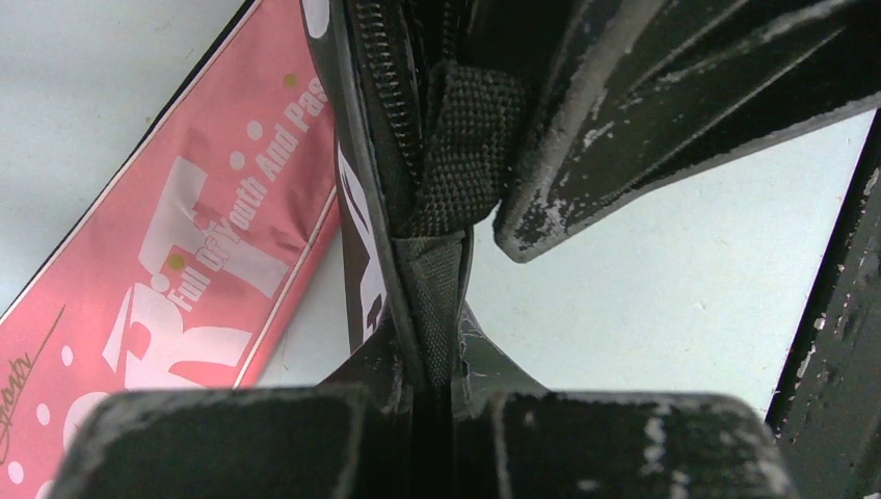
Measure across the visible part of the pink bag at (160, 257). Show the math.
Real span ~ 17.5 cm
Edge pixels: (94, 205), (273, 346)
Span in pixels = sqrt((273 - 94)**2 + (346 - 205)**2) = 228 px
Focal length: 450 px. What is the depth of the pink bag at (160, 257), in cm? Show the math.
Distance from the camera = focal length * real span / span in pixels = 450 * 17.5 / 228 = 34.5 cm
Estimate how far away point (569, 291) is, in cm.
27.6
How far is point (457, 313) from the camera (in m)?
0.09
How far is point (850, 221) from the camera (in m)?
0.24
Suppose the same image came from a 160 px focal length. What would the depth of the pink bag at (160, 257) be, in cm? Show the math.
Distance from the camera = focal length * real span / span in pixels = 160 * 17.5 / 228 = 12.3 cm
